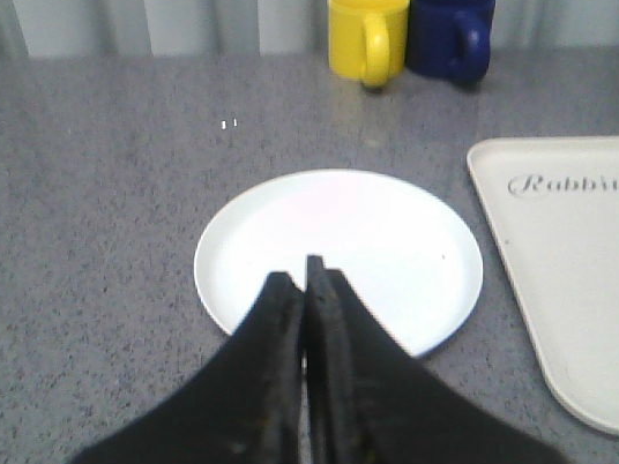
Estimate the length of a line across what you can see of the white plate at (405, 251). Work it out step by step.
Actual size ~ 18.7 cm
Edge pixels: (200, 239), (482, 274)
Size in pixels = sqrt((482 - 200)**2 + (274 - 239)**2) = 284 px
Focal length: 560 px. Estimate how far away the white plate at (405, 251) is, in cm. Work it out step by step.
Distance = focal length * actual size / size in pixels = 560 * 18.7 / 284 = 36.9 cm
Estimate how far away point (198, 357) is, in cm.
33.5
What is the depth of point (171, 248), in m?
0.41
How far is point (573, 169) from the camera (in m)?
0.47
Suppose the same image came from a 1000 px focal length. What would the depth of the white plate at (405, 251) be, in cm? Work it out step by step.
Distance = focal length * actual size / size in pixels = 1000 * 18.7 / 284 = 65.8 cm
